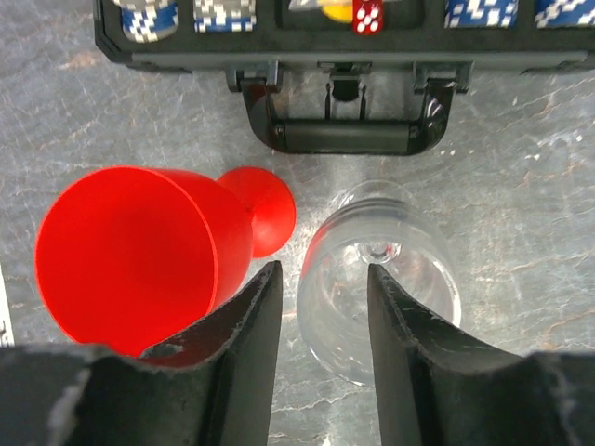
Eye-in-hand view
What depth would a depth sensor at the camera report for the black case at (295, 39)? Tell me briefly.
Somewhere near 24.8 cm.
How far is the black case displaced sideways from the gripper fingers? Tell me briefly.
Approximately 2.0 cm to the left.
